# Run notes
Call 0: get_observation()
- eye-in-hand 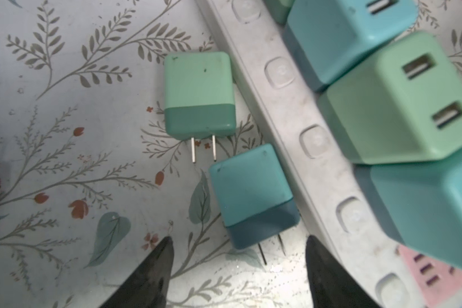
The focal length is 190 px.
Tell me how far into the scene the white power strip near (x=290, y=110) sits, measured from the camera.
0.108 m
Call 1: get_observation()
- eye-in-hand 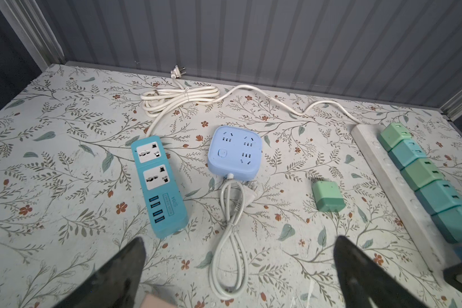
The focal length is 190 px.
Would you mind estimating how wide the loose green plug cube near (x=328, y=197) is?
0.048 m
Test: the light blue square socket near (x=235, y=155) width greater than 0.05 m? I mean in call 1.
yes
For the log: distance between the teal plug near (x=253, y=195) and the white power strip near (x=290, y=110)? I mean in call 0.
0.049 m
